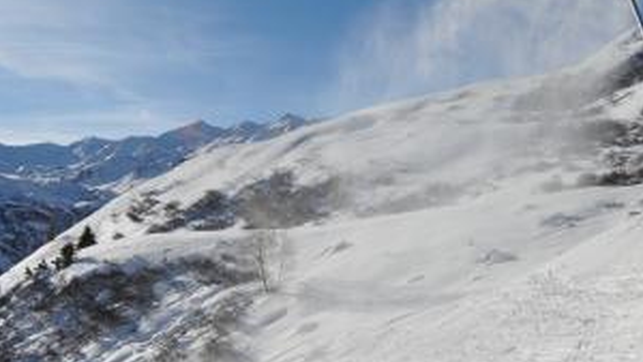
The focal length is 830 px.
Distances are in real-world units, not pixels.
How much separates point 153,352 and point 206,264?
18205 mm

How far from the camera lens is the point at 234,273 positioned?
73571 millimetres

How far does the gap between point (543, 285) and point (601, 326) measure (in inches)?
370

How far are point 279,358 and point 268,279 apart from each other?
77.7ft

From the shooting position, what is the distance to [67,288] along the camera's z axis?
7866 centimetres

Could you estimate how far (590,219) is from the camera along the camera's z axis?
57.0m

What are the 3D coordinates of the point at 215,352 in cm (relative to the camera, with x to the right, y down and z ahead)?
(-642, 1052, 5138)

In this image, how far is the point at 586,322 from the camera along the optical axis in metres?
23.5

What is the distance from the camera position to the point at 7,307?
272 feet

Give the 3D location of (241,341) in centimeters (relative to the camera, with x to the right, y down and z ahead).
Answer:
(-499, 1015, 5273)

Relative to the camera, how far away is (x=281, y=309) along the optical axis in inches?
2243

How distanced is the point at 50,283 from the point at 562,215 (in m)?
49.7

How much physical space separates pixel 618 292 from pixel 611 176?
177ft

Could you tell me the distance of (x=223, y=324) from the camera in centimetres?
5690

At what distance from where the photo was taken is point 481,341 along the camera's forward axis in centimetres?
2653

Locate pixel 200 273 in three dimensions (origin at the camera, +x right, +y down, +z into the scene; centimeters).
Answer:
(-1064, 823, 7487)

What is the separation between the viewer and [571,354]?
66.2 feet
